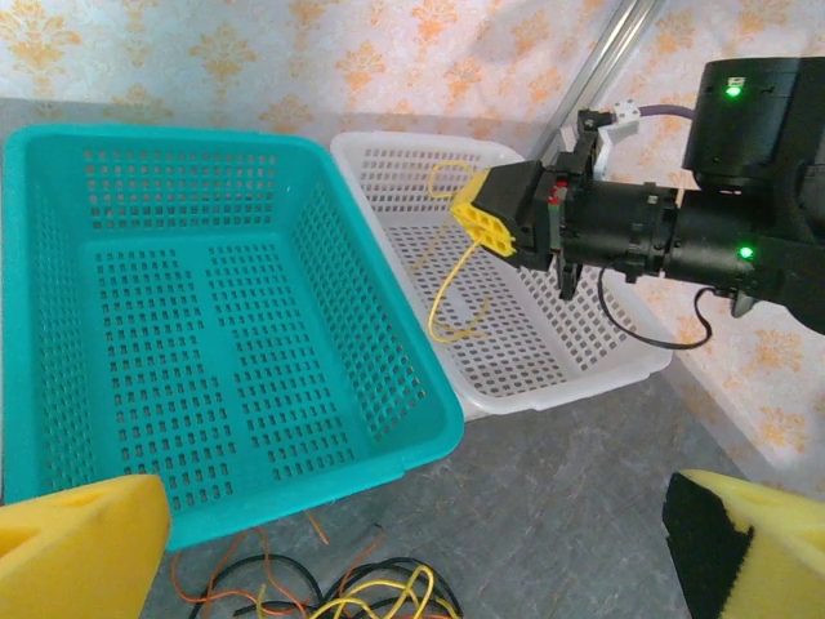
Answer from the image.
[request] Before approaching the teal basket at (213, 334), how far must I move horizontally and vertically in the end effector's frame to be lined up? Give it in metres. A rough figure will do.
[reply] 0.18 meters left; 0.14 meters down
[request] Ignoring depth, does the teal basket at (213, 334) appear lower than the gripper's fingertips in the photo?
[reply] no
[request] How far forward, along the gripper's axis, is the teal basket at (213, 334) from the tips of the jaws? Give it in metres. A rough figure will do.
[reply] 0.32 meters
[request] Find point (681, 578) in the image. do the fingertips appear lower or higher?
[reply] higher
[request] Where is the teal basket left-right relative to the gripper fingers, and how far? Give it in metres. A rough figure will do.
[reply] 0.18 meters left
